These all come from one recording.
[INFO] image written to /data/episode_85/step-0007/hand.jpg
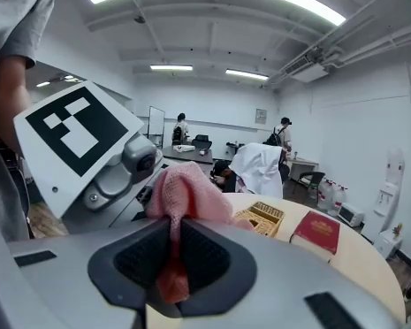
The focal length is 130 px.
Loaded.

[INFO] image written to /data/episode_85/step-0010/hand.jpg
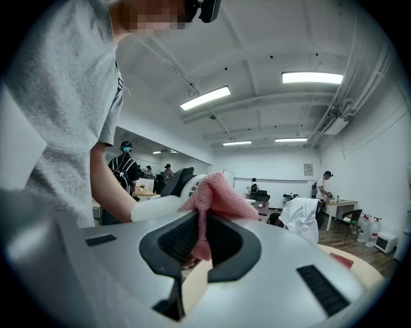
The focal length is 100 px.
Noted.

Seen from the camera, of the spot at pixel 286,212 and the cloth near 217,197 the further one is the spot at pixel 286,212.
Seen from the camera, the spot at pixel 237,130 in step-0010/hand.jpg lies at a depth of 3.99 meters.
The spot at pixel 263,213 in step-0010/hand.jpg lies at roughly 1.43 meters from the camera.
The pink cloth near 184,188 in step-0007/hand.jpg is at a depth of 0.11 meters.
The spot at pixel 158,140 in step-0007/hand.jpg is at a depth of 4.57 meters.
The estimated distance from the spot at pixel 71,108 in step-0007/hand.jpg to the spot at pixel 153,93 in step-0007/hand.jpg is 5.39 meters.
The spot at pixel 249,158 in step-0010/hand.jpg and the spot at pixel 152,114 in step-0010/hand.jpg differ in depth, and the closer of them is the spot at pixel 152,114 in step-0010/hand.jpg.
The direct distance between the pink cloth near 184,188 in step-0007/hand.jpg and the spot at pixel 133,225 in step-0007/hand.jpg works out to 0.05 meters.
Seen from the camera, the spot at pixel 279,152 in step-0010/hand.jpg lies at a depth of 4.04 meters.
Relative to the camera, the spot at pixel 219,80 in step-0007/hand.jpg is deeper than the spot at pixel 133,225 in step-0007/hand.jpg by 4.31 meters.
